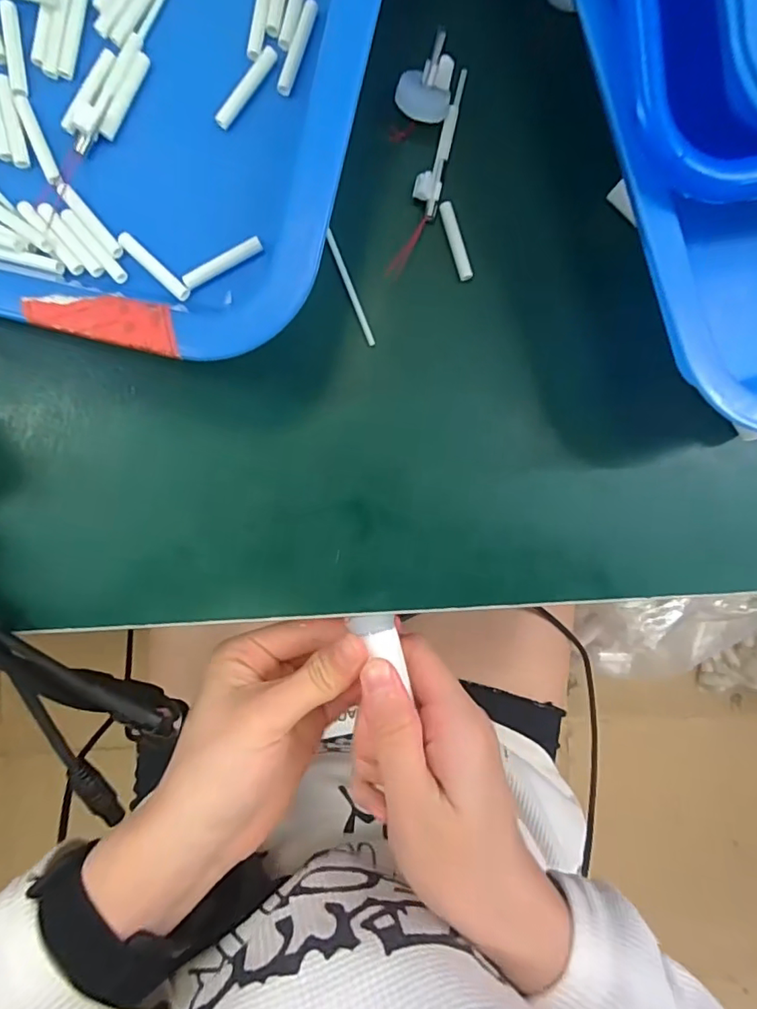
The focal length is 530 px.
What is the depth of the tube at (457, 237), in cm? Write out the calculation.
Endpoints: (443, 201), (468, 281)
Actual size ≈ 3.4 cm
Size in pixels = sqrt((468 - 443)^2 + (281 - 201)^2) = 84 px
Distance from the camera = focal length * actual size / size in pixels = 530 * 3.4 / 84 = 21.5 cm
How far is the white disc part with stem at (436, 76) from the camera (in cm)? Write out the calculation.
Endpoints: (439, 29), (421, 123)
Actual size ≈ 3.6 cm
Size in pixels = sqrt((439 - 421)^2 + (123 - 29)^2) = 96 px
Distance from the camera = focal length * actual size / size in pixels = 530 * 3.6 / 96 = 19.9 cm
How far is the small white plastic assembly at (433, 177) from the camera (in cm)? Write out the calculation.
Endpoints: (463, 68), (428, 220)
Actual size ≈ 6.2 cm
Size in pixels = sqrt((463 - 428)^2 + (220 - 68)^2) = 156 px
Distance from the camera = focal length * actual size / size in pixels = 530 * 6.2 / 156 = 21.1 cm
